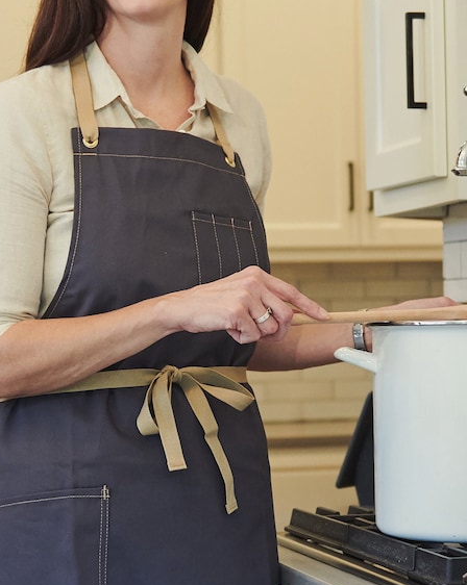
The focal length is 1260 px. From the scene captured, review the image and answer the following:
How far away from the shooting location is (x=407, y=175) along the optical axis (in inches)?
77.8

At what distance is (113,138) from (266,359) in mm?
404

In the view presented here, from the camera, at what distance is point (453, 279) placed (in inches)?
84.3

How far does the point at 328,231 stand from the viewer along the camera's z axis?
364 cm

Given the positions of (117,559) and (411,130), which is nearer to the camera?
(117,559)

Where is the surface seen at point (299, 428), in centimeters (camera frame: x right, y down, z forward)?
(20, 41, 383)

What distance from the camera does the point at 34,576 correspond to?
1408mm

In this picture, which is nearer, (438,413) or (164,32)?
(438,413)

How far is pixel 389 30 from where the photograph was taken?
202 cm

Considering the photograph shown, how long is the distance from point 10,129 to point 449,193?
70 centimetres

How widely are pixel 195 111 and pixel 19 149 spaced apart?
0.28 meters

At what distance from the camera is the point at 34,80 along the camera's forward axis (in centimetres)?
156

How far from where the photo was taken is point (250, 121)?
177 cm

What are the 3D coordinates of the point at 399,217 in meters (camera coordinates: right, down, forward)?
(0.28, -0.13, 2.13)

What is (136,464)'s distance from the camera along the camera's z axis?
1.42 m

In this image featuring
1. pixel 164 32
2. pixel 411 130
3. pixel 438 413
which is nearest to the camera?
pixel 438 413

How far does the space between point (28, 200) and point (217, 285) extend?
0.26 metres

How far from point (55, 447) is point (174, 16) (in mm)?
602

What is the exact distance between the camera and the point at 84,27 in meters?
1.63

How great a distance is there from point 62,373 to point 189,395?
0.15 metres

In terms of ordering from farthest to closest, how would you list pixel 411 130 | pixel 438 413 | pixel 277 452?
pixel 277 452 > pixel 411 130 > pixel 438 413

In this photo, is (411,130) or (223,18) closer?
(411,130)

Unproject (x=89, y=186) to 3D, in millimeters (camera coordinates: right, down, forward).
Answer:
(-171, -125, 1493)
